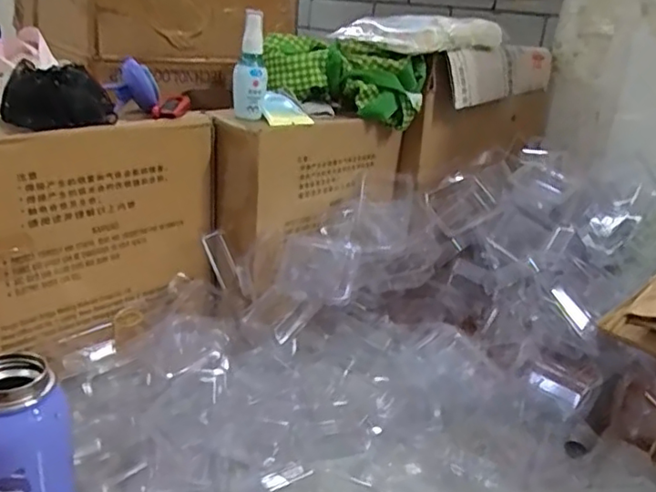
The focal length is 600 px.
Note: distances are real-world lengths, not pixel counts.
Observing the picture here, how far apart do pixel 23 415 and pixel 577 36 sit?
3.340 ft

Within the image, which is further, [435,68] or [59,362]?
[435,68]

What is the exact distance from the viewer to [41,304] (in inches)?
24.34

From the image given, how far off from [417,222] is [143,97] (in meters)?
0.370

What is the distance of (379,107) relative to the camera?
0.810 m

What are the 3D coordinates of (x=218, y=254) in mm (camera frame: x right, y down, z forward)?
(-130, 10, 720)

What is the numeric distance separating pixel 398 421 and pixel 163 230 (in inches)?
13.35

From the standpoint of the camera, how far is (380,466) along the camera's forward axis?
0.584 m

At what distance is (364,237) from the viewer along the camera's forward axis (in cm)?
78.9

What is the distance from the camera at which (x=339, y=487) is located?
54.4 cm

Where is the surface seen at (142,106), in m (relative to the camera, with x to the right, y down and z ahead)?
(-0.224, -0.169, 0.731)

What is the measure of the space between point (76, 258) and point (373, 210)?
359 millimetres

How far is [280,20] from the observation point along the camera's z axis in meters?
0.942

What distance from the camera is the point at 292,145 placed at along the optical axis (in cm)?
72.7

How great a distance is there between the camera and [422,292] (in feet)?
2.639

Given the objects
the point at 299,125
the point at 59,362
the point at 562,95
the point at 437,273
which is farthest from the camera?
the point at 562,95

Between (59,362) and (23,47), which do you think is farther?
(23,47)

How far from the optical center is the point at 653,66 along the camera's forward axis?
3.125 ft

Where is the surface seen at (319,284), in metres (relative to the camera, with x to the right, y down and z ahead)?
(-0.010, 0.047, 0.728)

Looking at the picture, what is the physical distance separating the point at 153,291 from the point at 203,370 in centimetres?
14.7

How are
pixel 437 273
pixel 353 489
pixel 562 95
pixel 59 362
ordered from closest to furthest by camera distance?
pixel 353 489 < pixel 59 362 < pixel 437 273 < pixel 562 95

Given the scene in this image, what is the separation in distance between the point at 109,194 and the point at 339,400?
0.324 m

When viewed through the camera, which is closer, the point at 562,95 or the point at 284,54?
the point at 284,54
